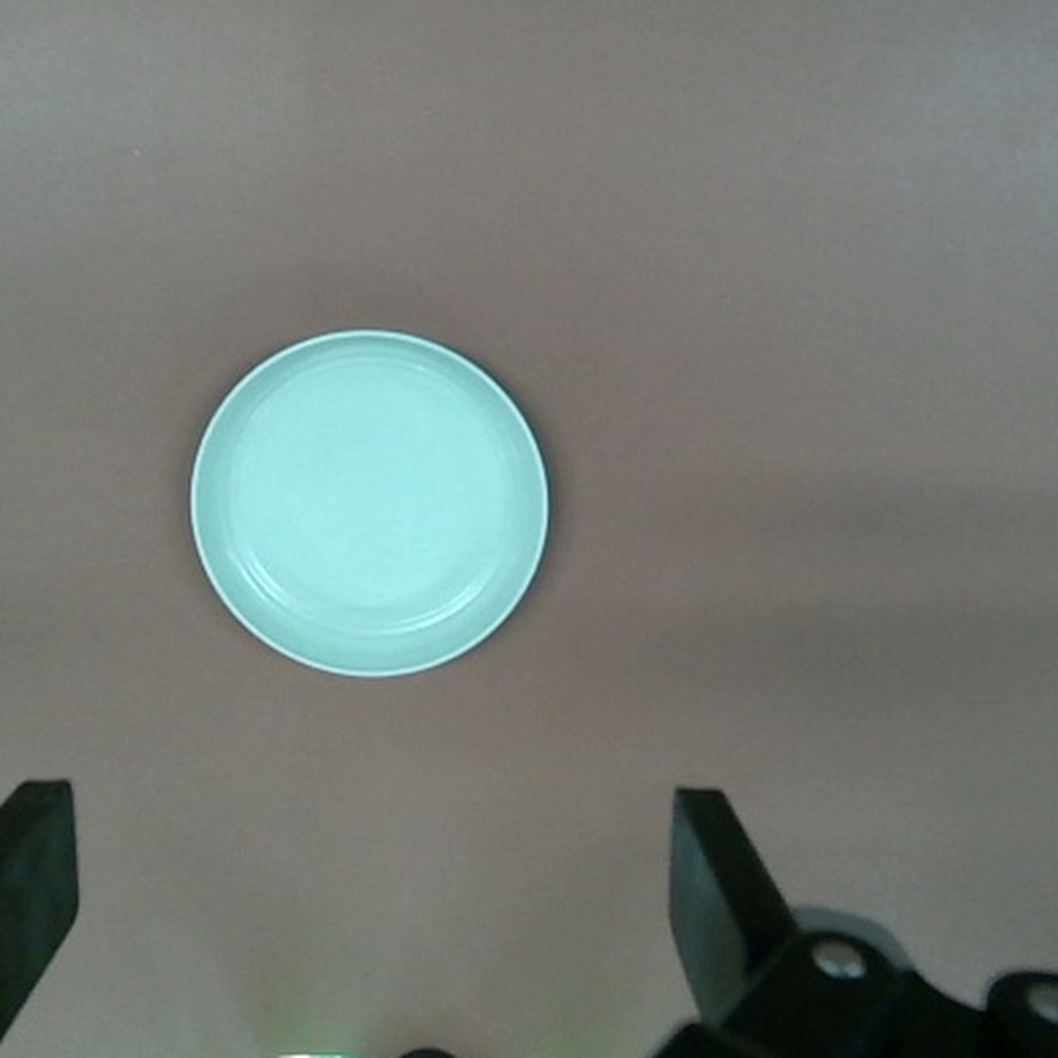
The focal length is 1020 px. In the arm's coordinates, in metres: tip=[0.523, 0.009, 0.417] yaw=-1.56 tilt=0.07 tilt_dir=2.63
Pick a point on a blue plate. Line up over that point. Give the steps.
Blue plate: at (370, 483)
Where the gripper would land: (446, 420)
Offset right in the picture ≈ -0.043 m
Offset up in the picture ≈ -0.037 m
Picture right, in the arm's axes = (cos(yaw), sin(yaw)) = (cos(-1.56), sin(-1.56)) = (0.011, -1.000)
Picture up, in the arm's axes = (-sin(yaw), cos(yaw)) = (1.000, 0.011)
Move = offset right × picture right + offset up × picture up = -0.043 × (0.011, -1.000) + (-0.037) × (1.000, 0.011) = (-0.037, 0.043) m
Target = tip + move = (0.523, 0.009) + (-0.037, 0.043) = (0.486, 0.052) m
Distance to move = √((-0.037)² + 0.043²) = 0.057 m
Lined up to begin with (within 0.02 m)? 0.057 ≥ 0.02, so no
